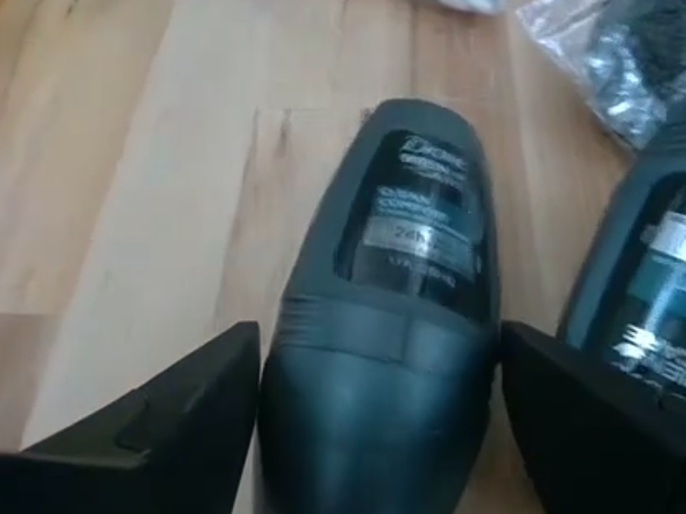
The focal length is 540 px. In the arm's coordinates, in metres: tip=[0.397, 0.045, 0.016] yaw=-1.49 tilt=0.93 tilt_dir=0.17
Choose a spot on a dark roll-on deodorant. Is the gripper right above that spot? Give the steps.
Dark roll-on deodorant: at (395, 263)
Where the gripper would land: (388, 344)
Gap right in the picture ≈ 0.002 m
Gap up in the picture ≈ 0.011 m
Picture right, in the arm's axes = (cos(yaw), sin(yaw)) = (cos(-1.49), sin(-1.49)) = (0.081, -0.997)
Picture up, in the arm's axes = (-sin(yaw), cos(yaw)) = (0.997, 0.081)
Move = gap right × picture right + gap up × picture up = 0.002 × (0.081, -0.997) + 0.011 × (0.997, 0.081) = (0.011, -0.001) m
New position = tip + move = (0.397, 0.045) + (0.011, -0.001) = (0.408, 0.044) m
Distance to move = √(0.011² + (-0.001)²) = 0.011 m
Lined up (within 0.02 m)? 0.011 < 0.02, so yes
